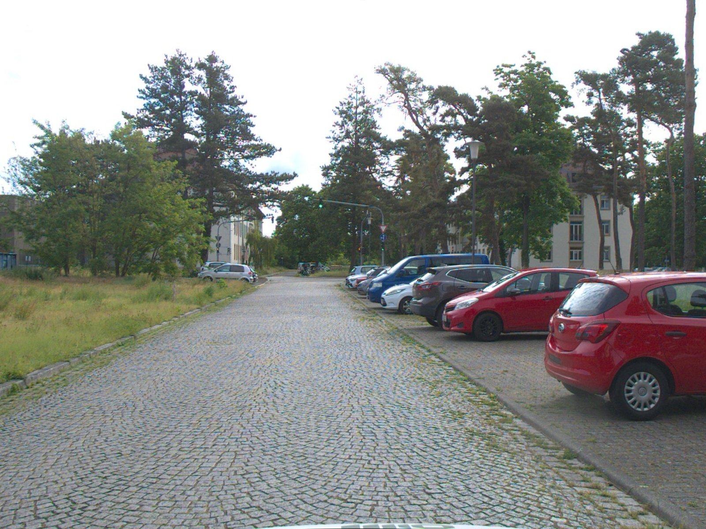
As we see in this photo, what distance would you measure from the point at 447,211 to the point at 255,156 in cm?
2693

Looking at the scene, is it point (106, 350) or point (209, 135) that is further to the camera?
point (209, 135)

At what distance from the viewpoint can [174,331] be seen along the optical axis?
1699cm

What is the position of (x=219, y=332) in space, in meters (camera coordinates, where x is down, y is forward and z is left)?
(1.51, 16.74, 3.13)

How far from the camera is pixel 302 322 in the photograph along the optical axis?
1890 cm

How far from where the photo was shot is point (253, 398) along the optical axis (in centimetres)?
804

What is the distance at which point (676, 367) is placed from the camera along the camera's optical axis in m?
7.39

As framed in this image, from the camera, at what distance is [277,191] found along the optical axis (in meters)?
69.7

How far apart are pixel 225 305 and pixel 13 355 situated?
712 inches

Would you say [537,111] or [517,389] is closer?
[517,389]

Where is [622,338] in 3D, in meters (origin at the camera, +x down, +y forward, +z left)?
(0.74, 7.39, -2.80)

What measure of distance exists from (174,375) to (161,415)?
281 centimetres

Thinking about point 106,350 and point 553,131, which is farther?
point 553,131

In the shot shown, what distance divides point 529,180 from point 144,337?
41.5 metres

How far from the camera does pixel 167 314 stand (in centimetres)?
1999

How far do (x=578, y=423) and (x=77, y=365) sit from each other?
26.0 ft

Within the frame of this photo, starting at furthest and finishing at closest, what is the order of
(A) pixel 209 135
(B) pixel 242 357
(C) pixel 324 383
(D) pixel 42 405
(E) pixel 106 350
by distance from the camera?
(A) pixel 209 135 → (E) pixel 106 350 → (B) pixel 242 357 → (C) pixel 324 383 → (D) pixel 42 405

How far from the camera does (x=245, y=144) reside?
69.2 metres

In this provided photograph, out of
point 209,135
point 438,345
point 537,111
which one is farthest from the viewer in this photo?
point 209,135

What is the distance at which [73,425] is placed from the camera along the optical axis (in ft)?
23.1

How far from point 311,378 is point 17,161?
43.1m

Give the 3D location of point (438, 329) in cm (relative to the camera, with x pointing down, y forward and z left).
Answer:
(156, 1789, -216)

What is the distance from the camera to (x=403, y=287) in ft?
79.2
